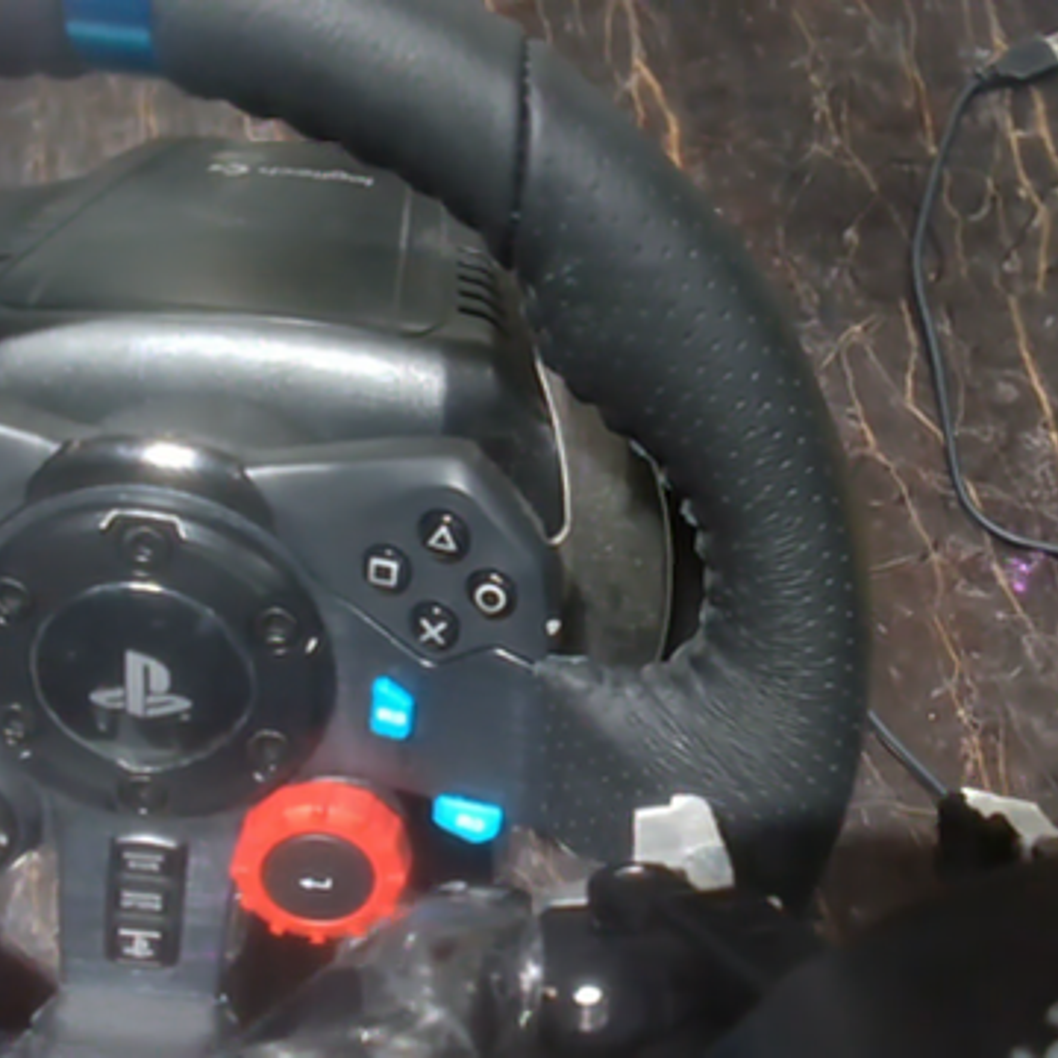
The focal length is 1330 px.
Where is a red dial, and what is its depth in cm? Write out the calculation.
Location: (321, 856)
Edges: (240, 842), (407, 878)
Apparent span = √((407 − 240)² + (878 − 842)²) = 171 px
Real span ≈ 3.4 cm
Distance = focal length × real span / apparent span = 1330 × 3.4 / 171 = 26.4 cm
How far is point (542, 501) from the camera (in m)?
0.291
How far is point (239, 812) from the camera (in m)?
0.273
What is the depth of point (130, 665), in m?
0.252
